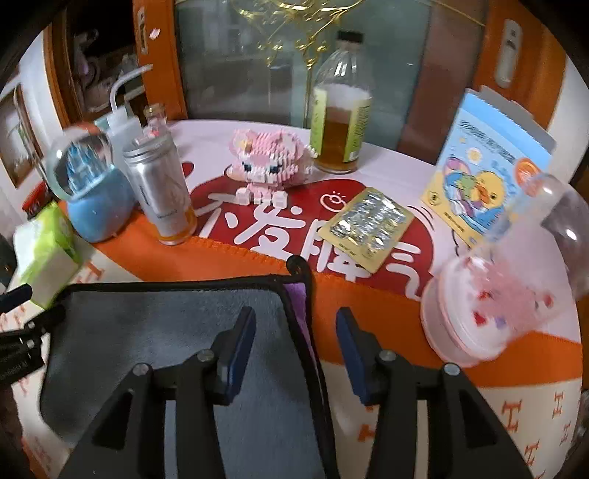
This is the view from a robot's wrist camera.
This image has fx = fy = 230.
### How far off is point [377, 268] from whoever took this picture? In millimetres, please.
around 210 mm

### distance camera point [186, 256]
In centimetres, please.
around 21.1 cm

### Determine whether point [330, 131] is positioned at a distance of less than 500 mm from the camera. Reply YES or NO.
YES

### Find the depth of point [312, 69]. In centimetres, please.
around 31.8 cm

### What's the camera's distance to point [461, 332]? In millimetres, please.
around 133 mm

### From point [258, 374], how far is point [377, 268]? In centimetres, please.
around 14.4 cm

